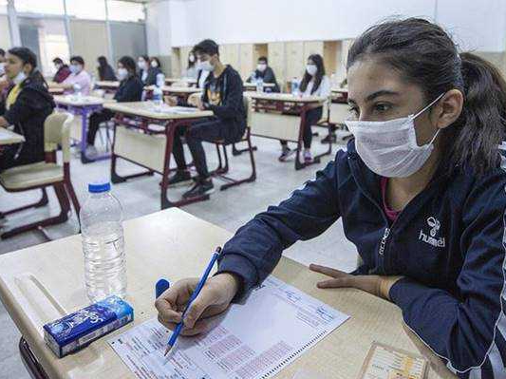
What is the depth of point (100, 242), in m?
0.972
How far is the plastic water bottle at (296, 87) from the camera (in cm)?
597.7
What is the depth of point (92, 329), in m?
0.658
